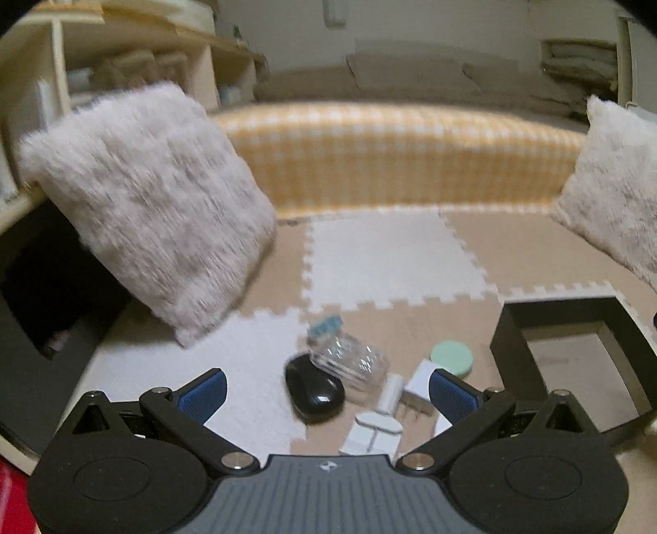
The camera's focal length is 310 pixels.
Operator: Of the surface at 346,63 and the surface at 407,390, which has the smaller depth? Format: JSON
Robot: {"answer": "surface at 407,390"}
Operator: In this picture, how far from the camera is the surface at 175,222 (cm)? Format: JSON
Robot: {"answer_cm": 33.7}
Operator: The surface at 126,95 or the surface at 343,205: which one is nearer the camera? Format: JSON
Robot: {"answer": "surface at 126,95"}
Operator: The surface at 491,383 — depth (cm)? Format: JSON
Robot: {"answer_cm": 29.7}
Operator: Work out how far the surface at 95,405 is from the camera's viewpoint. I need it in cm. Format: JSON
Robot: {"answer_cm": 7.2}
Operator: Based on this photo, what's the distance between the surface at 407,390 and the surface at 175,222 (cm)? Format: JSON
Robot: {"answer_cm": 32.7}
